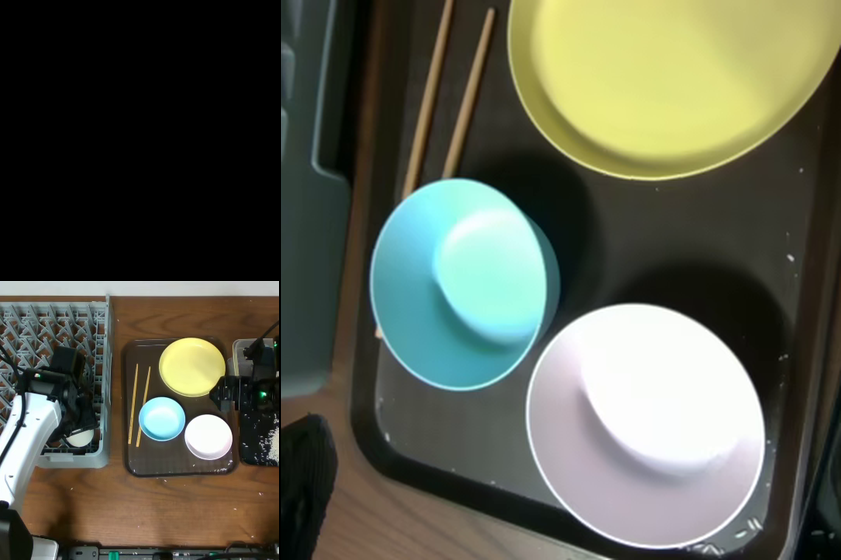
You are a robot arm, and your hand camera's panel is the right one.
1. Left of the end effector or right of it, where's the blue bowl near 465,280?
Left
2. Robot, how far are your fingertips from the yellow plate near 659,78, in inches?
~9.6 inches
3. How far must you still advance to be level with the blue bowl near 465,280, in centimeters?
~23.1 centimeters
